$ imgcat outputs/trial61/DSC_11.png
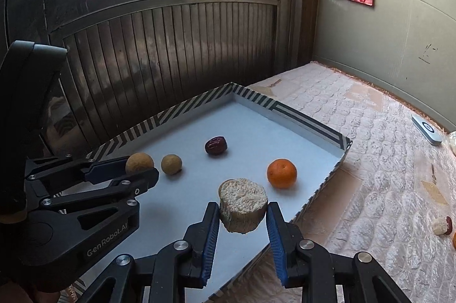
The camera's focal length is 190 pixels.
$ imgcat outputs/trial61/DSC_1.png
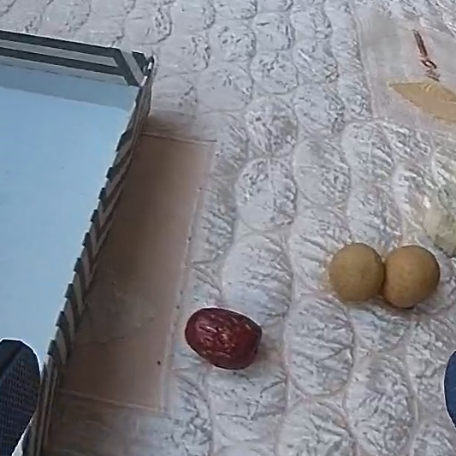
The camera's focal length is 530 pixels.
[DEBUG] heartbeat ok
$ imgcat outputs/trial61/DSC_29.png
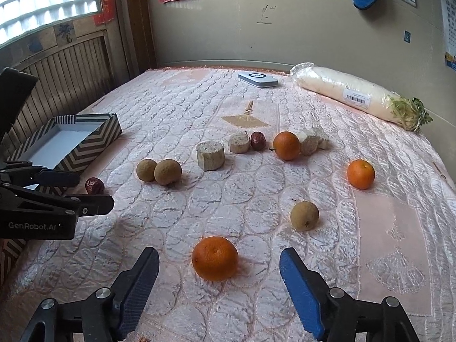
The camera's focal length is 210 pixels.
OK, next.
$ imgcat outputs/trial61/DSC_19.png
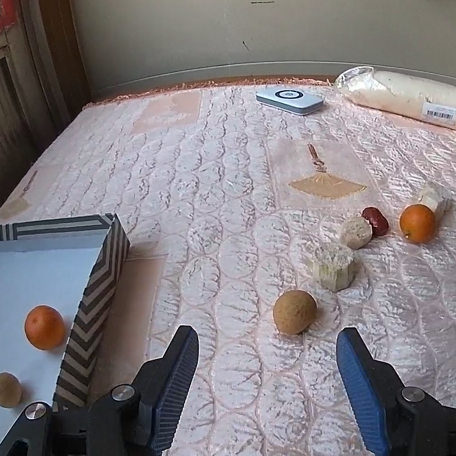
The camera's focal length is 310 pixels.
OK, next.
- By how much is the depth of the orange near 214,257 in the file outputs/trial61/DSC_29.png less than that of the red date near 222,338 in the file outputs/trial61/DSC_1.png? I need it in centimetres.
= 5.5
